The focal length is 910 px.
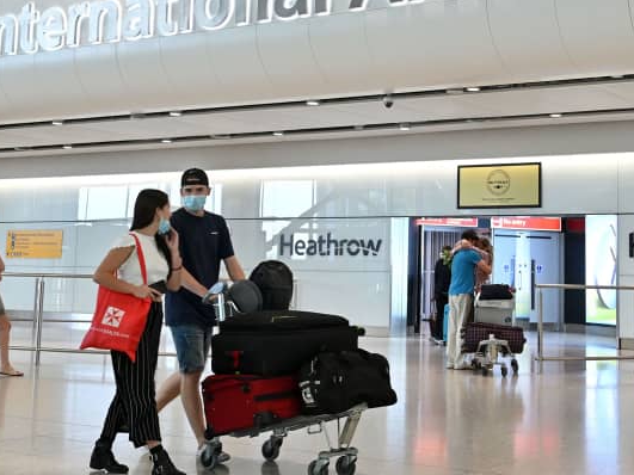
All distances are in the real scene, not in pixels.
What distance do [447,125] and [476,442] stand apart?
10.2 m

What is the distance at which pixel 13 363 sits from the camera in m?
10.3

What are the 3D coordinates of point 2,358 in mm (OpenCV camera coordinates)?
(-3052, 1177, 8938)

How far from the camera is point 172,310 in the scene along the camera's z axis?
191 inches

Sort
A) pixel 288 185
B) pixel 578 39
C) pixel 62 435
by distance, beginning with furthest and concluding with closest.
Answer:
pixel 288 185, pixel 578 39, pixel 62 435

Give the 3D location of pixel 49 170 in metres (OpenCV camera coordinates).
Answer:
(-6.05, -1.53, 20.74)

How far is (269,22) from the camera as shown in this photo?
37.6 ft

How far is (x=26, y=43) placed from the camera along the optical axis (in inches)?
531

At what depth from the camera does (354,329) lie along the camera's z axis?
15.1 feet

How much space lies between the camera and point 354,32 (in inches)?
431

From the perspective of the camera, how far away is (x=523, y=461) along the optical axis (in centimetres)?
488

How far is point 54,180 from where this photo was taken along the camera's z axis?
20790 millimetres

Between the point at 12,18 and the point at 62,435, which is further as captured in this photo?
the point at 12,18

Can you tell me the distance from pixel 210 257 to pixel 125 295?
718mm

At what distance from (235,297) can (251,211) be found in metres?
13.8

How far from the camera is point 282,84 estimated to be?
11.8 metres

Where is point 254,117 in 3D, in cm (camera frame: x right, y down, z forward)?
(-98, -190, 1447)

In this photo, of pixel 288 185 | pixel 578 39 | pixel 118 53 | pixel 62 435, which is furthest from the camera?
pixel 288 185

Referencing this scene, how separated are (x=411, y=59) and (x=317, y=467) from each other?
7.27 meters

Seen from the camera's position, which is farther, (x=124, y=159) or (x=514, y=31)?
(x=124, y=159)

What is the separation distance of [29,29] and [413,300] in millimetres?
8613

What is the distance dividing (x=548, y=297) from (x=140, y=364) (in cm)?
1772
